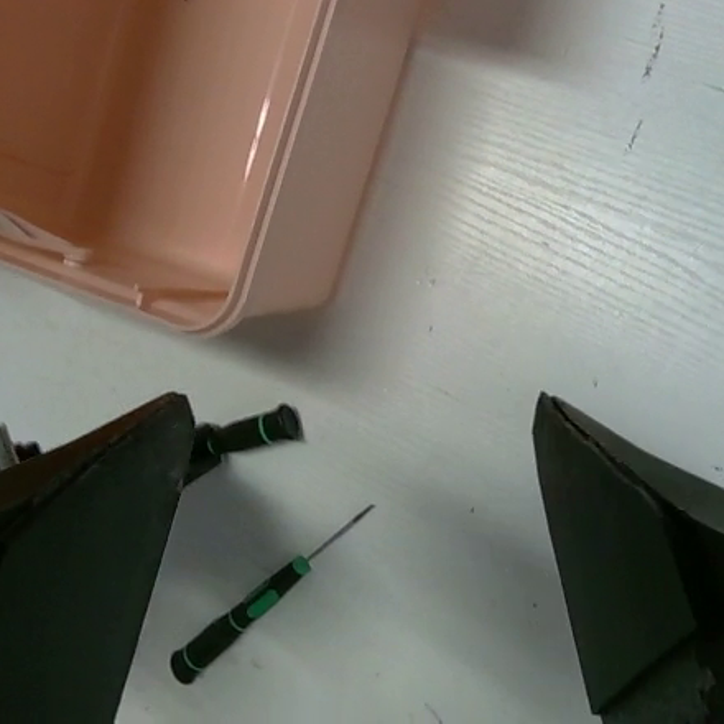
Q: If only the right half of the picture were blacked out, would the screwdriver located at x=188, y=662 be mostly blacked out too?
a. yes
b. no
A: b.
Q: If the gripper is at the image centre, which way, left or right, must it move in the image to get away from the pink toolbox located at x=137, y=119?
a. left
b. right
A: b.
